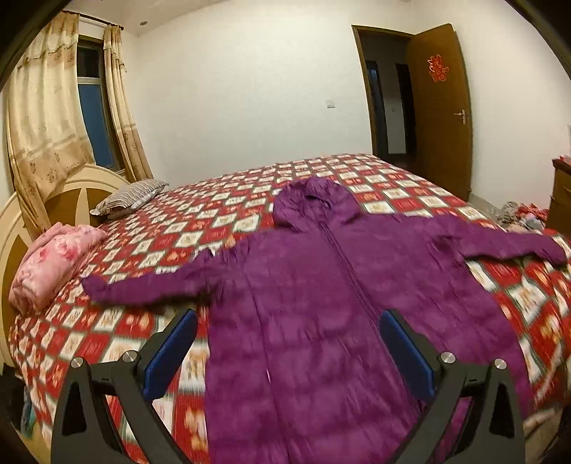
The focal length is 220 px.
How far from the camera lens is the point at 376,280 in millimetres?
338

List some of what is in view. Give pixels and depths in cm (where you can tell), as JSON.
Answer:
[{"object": "folded pink blanket", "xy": [54, 264]}, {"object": "open door", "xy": [439, 107], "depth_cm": 166.1}, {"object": "red patterned cover", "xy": [150, 250], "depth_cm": 61.9}, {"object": "purple hooded puffer jacket", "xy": [321, 314], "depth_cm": 29.5}, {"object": "striped pillow", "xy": [132, 192], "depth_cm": 121.1}]

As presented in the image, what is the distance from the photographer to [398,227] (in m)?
0.462

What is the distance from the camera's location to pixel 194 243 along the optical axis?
0.604m

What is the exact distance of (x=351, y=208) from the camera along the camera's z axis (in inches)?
21.83

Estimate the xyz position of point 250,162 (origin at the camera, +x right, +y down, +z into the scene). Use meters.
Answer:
(-0.398, -0.893, 2.189)

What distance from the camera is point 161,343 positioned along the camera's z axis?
77 mm

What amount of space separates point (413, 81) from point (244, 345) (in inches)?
126.37

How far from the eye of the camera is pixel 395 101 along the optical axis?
3.133 m

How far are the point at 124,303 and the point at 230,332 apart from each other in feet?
0.894

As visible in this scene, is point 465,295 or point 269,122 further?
point 269,122

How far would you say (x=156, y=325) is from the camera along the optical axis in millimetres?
332

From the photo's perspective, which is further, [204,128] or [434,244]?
[204,128]

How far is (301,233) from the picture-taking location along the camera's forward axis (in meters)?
0.500

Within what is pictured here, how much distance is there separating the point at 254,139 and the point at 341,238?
2.001 m

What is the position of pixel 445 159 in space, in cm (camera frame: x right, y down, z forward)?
(182.1, -103.0, 193.5)

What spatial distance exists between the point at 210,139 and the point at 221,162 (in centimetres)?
28.1

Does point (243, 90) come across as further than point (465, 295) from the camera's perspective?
Yes
